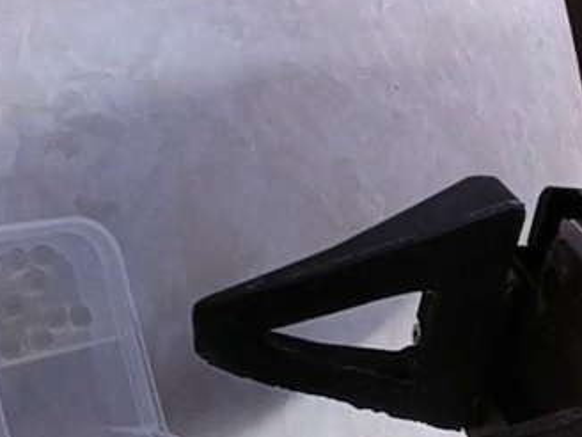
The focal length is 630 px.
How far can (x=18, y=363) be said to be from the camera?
0.412 feet

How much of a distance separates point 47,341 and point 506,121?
0.872 ft

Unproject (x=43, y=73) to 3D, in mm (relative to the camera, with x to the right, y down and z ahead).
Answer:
(-62, -38, 148)

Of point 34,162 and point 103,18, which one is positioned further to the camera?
point 103,18

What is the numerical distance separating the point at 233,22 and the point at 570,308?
13.8 centimetres

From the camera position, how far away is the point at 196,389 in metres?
0.155

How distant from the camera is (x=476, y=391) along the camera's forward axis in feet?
0.457

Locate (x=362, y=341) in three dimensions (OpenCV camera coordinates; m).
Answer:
(0.024, 0.040, 0.202)

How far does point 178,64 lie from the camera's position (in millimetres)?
179

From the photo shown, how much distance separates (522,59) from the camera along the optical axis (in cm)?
36.6

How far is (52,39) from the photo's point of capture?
0.500ft

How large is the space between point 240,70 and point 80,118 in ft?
0.200

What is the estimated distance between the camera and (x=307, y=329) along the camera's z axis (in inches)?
7.33

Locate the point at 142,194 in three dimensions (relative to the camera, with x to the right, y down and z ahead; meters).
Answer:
(-0.038, -0.006, 0.159)

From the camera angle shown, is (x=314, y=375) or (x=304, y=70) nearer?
(x=314, y=375)

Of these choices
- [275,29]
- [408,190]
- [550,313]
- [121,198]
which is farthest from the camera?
[408,190]

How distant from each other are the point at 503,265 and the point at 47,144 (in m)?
0.109

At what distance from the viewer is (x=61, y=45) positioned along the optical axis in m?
0.154

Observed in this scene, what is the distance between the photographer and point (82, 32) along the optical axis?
6.26 inches

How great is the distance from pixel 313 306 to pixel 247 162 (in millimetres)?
69

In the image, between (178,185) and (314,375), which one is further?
(178,185)

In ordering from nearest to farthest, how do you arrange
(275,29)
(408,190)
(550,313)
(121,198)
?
(550,313)
(121,198)
(275,29)
(408,190)

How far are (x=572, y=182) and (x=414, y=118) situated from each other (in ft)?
0.555
